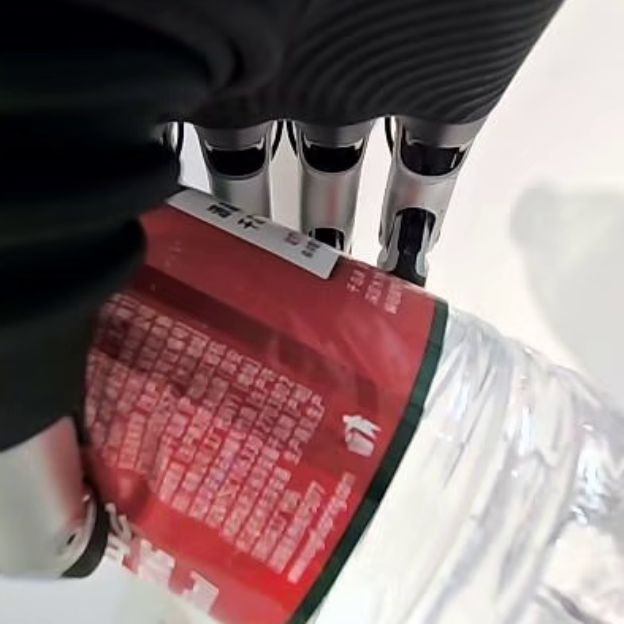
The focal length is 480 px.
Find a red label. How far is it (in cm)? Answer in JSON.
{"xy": [252, 414], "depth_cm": 8.3}
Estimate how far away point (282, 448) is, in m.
0.082
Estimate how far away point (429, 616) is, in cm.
8.7
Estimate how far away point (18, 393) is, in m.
0.062
